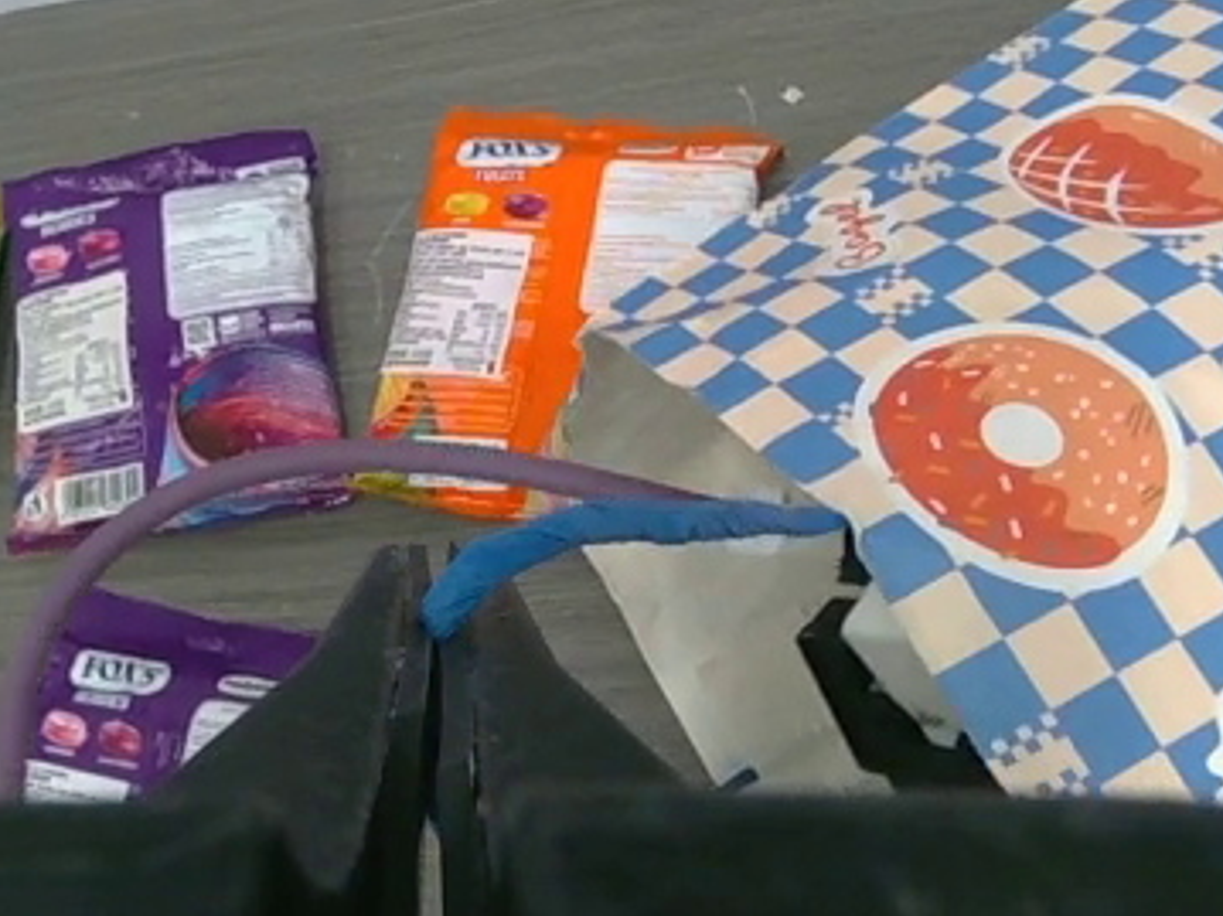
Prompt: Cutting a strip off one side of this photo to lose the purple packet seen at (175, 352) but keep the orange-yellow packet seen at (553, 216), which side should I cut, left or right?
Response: left

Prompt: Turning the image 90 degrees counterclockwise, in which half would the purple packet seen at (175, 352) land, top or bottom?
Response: bottom

